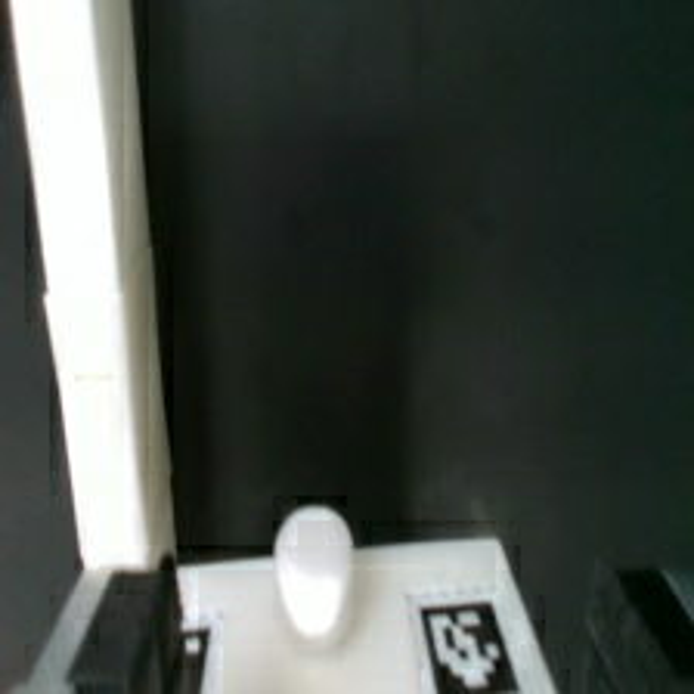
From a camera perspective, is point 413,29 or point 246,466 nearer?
point 413,29

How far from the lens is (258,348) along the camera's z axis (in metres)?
0.18

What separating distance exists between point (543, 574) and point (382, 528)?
73mm

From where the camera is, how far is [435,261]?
0.591ft

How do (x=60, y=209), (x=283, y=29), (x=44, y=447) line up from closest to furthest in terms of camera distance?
1. (x=60, y=209)
2. (x=283, y=29)
3. (x=44, y=447)

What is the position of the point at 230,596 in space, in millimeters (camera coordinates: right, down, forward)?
(-33, 40, 136)

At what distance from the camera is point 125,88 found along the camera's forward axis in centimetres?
15.0

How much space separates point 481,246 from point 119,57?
125 millimetres

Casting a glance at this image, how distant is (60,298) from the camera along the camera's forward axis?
0.461 ft

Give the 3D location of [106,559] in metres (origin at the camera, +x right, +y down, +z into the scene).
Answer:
(-0.080, 0.040, 0.160)

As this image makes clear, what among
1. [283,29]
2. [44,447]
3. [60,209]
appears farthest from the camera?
[44,447]

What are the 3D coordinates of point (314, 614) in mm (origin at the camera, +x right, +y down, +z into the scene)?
(-8, 35, 110)

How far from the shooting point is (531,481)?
0.20 m

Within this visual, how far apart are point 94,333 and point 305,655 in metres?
0.08

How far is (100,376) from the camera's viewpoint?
14.7 cm

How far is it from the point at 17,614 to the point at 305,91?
0.541ft

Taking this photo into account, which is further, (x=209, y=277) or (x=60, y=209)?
(x=209, y=277)

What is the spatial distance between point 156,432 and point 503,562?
120 mm

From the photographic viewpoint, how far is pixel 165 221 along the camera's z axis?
17.0 cm

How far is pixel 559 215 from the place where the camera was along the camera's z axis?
0.591 feet

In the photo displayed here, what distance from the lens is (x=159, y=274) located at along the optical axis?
173 millimetres

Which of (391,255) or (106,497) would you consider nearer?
(106,497)

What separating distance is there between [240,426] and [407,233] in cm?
7.6
